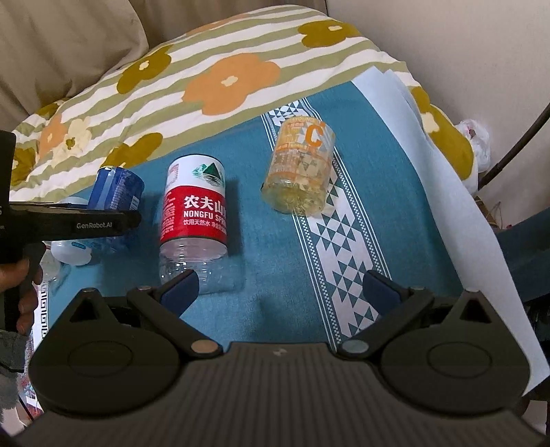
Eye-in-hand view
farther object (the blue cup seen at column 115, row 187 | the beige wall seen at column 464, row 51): The beige wall.
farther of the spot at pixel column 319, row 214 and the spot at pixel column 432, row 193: The spot at pixel column 319, row 214.
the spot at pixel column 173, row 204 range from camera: 8.3 inches.
